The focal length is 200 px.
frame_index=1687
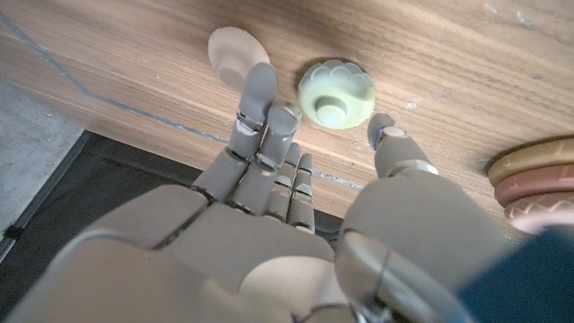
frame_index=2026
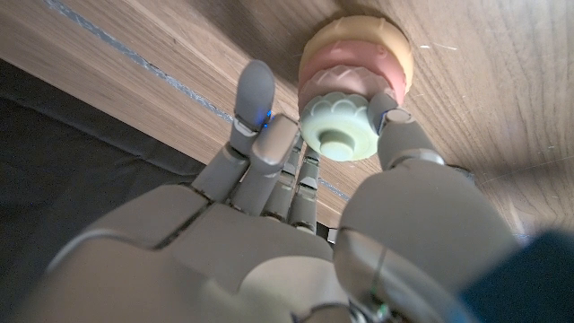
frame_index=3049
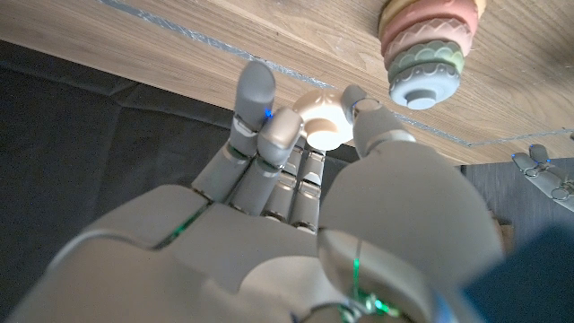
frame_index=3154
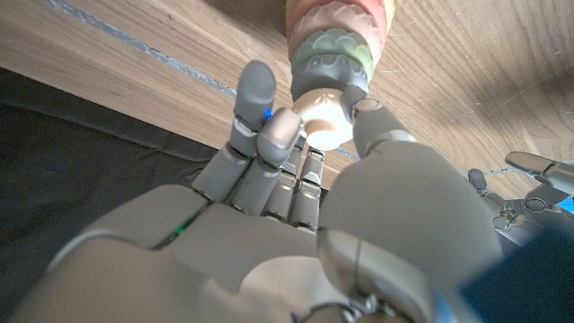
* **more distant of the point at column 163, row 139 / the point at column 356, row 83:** point at column 163, row 139
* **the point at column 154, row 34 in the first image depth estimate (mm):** 178
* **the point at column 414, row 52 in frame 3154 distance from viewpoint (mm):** 204
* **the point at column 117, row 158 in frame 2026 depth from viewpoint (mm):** 406
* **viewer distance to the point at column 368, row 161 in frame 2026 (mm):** 291
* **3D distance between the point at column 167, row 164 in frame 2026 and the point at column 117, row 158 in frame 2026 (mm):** 89
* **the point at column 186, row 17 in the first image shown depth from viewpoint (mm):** 155
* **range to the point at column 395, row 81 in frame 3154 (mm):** 240
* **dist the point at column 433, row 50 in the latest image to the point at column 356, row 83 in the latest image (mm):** 127
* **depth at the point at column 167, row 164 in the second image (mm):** 463
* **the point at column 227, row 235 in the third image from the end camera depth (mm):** 64
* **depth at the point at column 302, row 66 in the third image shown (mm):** 330
